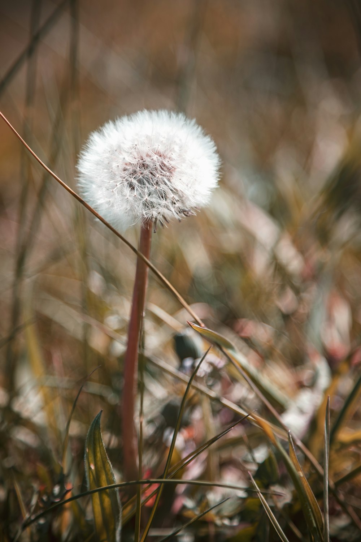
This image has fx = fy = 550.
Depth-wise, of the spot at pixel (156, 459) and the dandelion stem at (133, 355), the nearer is the dandelion stem at (133, 355).
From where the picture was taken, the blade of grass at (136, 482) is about 15 cm away.
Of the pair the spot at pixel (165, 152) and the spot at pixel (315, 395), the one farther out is the spot at pixel (315, 395).
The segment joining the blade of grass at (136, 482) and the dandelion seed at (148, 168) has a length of 9 cm.
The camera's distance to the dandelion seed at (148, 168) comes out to 17 cm.
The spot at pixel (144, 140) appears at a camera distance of 18 cm.
